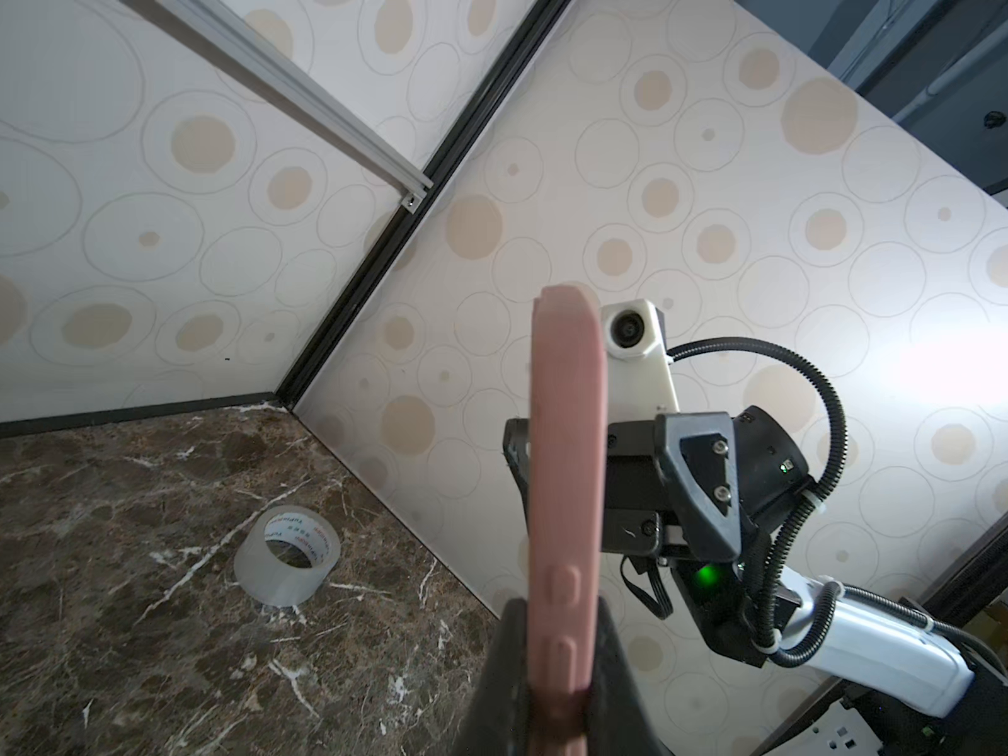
Q: Of the pink phone case at pixel (567, 423) and the tape roll at pixel (278, 584), which lies nearer to the camera?
A: the pink phone case
Q: Using depth, how far is the pink phone case at pixel (567, 423) from the tape roll at pixel (278, 584)? Report lengths in inches.
A: 21 inches
Q: Find the true width of the tape roll at pixel (278, 584). Report lengths in inches.
A: 4 inches
